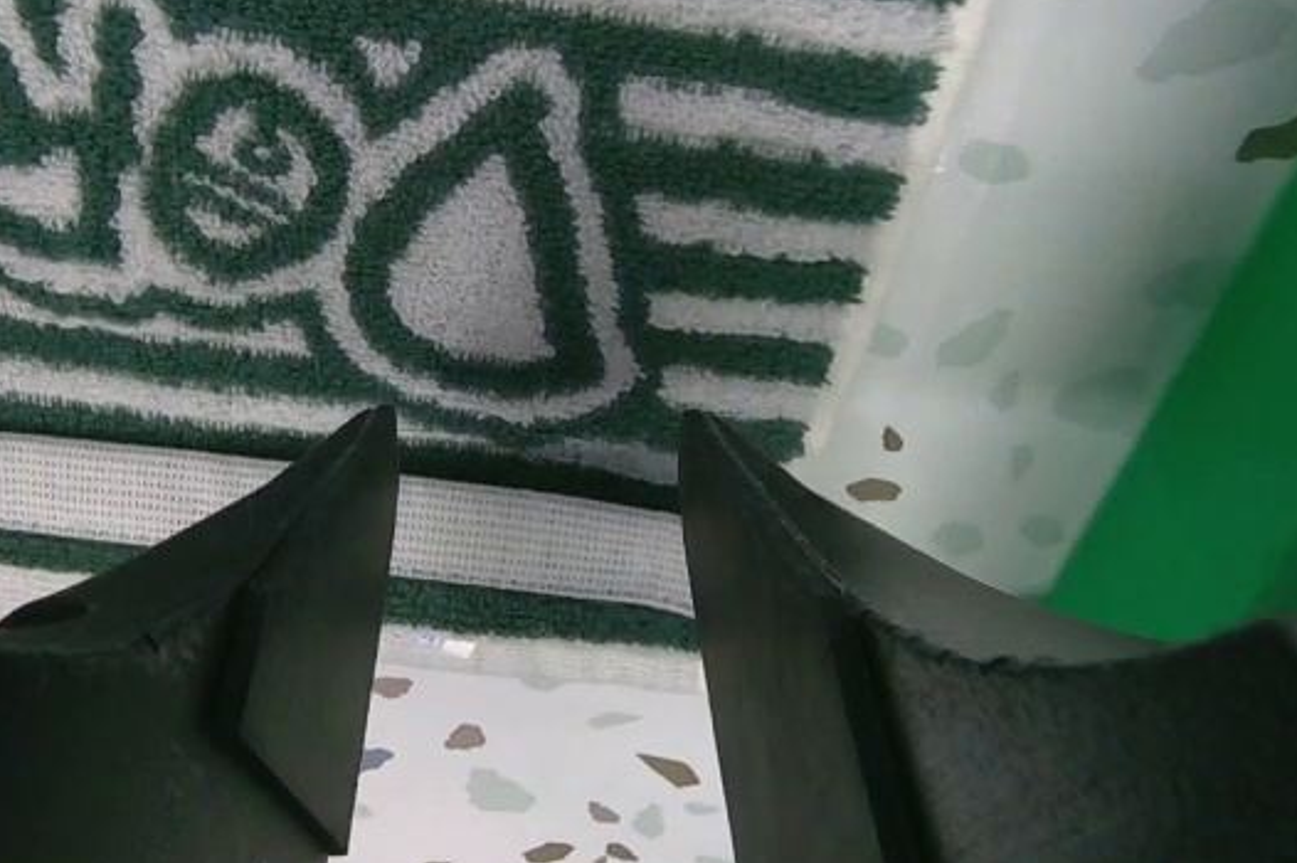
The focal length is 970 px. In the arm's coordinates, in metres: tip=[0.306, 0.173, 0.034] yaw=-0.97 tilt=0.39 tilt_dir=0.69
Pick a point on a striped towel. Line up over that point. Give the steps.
Striped towel: pixel (233, 80)
Spot straight below the gripper: (541, 371)
Error right in the image ≈ -0.044 m
Error up in the image ≈ 0.051 m
Image right, in the arm's axes = (cos(yaw), sin(yaw)) = (cos(-0.97), sin(-0.97)) = (0.565, -0.825)
Image up, in the arm's axes = (-sin(yaw), cos(yaw)) = (0.825, 0.565)
Move = error right × image right + error up × image up = -0.044 × (0.565, -0.825) + 0.051 × (0.825, 0.565) = (0.017, 0.065) m
Target = tip + move = (0.306, 0.173) + (0.017, 0.065) = (0.323, 0.238) m
Distance to move = √(0.017² + 0.065²) = 0.067 m
Lined up to begin with (within 0.02 m)? 0.067 ≥ 0.02, so no
